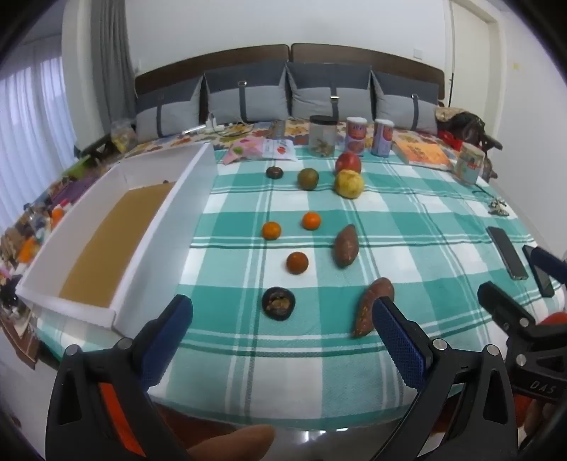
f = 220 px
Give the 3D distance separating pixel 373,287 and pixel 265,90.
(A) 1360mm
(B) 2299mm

A

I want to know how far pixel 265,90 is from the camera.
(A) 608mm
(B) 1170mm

B

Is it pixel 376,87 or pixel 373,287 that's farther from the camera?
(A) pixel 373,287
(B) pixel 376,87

B

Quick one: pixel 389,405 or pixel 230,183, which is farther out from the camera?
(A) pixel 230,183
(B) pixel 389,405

A

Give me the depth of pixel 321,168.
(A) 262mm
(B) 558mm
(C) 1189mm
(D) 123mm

B

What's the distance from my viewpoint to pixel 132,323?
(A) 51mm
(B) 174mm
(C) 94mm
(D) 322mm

B

